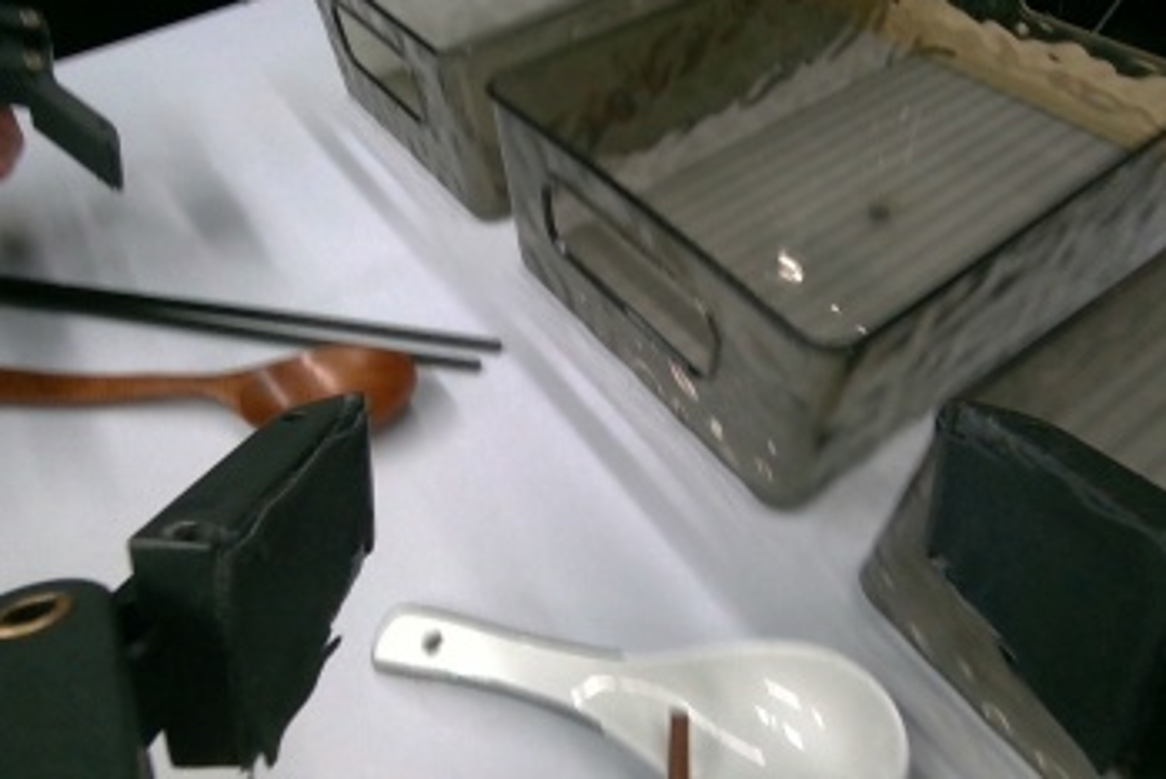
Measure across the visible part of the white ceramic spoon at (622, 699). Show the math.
Actual span ≈ 11.0 cm
Endpoints: (456, 684), (902, 725)
Span in pixels = sqrt((902 - 456)^2 + (725 - 684)^2) = 448 px
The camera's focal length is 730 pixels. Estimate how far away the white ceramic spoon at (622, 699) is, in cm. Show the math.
Depth = focal length * actual span / span in pixels = 730 * 11.0 / 448 = 17.9 cm
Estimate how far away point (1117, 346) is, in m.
0.242
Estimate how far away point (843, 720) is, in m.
0.164
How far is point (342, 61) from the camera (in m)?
0.362
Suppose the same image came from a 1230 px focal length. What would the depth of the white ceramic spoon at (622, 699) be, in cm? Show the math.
Depth = focal length * actual span / span in pixels = 1230 * 11.0 / 448 = 30.2 cm
